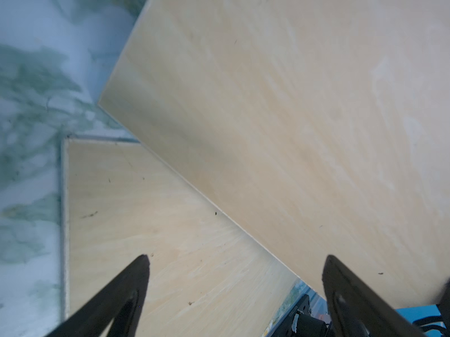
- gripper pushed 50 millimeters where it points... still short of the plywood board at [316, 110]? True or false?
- true
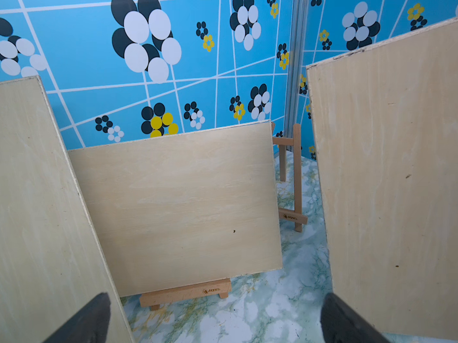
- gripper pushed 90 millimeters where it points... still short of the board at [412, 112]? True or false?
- true
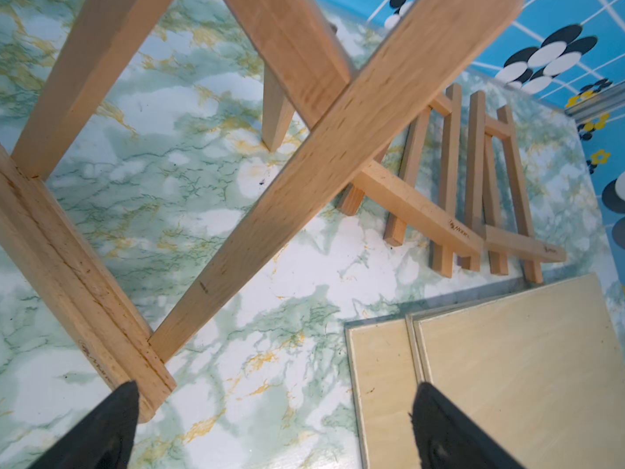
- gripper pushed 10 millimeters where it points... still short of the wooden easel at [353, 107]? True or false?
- true
